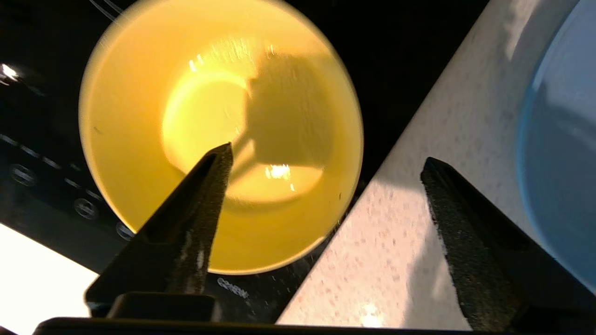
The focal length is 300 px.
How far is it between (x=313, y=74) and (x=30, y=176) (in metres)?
0.182

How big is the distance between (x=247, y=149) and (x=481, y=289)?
12.3cm

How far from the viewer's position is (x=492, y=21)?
0.146 meters

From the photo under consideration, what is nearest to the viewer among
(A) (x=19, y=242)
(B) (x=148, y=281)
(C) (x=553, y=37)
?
(B) (x=148, y=281)

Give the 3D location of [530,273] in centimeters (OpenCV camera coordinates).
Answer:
(6.0, 2.6, 7.9)

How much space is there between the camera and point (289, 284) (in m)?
0.200

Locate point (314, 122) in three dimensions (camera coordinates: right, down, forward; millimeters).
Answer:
(8, -27, 160)

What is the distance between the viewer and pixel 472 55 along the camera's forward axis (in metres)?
0.152

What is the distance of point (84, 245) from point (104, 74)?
12.8 centimetres

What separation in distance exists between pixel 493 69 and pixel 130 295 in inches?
7.05

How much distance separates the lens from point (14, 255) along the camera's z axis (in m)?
0.203

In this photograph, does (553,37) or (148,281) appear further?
(553,37)

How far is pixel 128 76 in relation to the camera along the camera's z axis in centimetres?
13.3

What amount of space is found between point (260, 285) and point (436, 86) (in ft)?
0.523

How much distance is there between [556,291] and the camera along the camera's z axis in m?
0.075

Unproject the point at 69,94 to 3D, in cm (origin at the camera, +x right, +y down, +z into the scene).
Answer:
(-12.9, -4.5, 16.9)

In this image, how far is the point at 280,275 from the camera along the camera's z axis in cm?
19.8

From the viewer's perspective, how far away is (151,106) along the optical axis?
5.88 inches

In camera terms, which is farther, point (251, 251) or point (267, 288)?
point (267, 288)

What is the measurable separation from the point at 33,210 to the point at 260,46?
0.178 meters

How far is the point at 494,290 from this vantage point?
0.273ft

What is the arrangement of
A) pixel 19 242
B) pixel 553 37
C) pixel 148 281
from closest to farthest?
pixel 148 281, pixel 553 37, pixel 19 242
